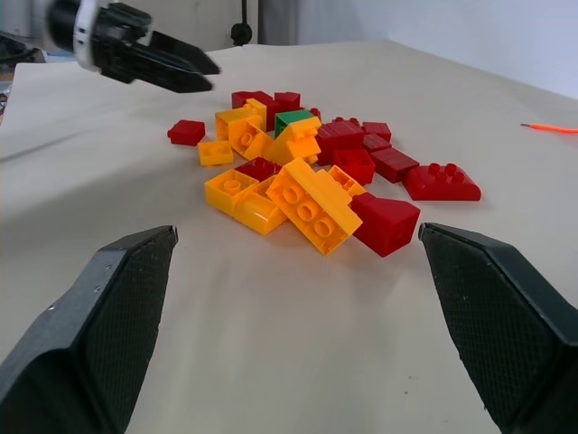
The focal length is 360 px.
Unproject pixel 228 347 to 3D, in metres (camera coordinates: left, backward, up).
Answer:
(0.028, -0.184, -0.069)

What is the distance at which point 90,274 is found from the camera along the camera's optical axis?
0.223 feet

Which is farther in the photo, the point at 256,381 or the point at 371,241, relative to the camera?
the point at 371,241

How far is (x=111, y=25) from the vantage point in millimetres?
298

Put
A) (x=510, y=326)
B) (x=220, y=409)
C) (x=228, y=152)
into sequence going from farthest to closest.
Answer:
(x=228, y=152) → (x=220, y=409) → (x=510, y=326)

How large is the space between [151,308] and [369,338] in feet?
0.464

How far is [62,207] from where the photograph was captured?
0.276 m

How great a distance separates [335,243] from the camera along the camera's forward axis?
0.766 ft

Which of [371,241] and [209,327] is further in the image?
[371,241]

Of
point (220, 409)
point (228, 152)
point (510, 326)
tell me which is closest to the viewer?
point (510, 326)

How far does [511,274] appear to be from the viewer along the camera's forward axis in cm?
6.8

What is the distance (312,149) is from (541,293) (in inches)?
10.21

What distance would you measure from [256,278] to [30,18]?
0.289 metres

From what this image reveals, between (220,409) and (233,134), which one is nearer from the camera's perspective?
(220,409)

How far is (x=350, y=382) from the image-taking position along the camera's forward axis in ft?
0.559

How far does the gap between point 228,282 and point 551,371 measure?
181mm

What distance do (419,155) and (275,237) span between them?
204 mm

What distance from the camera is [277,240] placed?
0.253 m

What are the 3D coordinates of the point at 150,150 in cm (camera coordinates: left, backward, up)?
(13.3, -35.6, 6.4)

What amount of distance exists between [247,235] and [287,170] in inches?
2.23

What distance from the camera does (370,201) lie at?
24.9 cm

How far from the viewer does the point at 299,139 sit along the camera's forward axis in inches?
12.08

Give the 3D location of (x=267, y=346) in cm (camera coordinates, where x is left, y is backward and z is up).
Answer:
(0.8, -18.6, -6.9)
